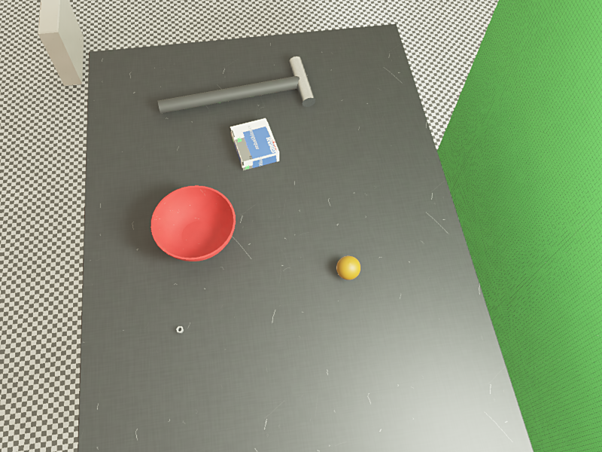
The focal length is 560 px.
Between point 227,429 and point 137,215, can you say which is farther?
point 137,215

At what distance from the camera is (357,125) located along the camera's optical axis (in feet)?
3.608

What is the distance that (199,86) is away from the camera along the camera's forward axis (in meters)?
1.136

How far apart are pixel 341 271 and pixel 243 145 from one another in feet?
0.991

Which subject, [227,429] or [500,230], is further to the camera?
[500,230]

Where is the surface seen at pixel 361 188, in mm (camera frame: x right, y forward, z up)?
(111, 1032, 68)

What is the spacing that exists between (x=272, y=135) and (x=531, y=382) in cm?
82.8

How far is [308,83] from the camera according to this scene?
1.117 m

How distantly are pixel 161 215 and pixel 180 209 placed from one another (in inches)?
1.56

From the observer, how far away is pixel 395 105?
1125 millimetres

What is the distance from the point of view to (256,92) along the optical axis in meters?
1.108

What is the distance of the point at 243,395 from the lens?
33.65 inches

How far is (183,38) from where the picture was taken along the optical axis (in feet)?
7.416

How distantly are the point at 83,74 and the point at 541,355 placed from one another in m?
1.859

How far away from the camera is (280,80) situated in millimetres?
1115

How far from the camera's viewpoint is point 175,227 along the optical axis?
0.976 m

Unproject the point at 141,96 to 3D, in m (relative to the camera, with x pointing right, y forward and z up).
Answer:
(-0.318, 1.120, 0.258)

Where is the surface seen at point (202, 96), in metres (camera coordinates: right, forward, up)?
(-0.190, 1.091, 0.250)

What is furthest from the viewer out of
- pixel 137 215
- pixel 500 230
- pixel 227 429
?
pixel 500 230

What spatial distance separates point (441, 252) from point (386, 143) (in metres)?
0.243

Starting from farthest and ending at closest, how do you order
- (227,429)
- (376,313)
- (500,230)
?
1. (500,230)
2. (376,313)
3. (227,429)

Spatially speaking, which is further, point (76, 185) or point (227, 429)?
point (76, 185)

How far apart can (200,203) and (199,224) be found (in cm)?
3.8
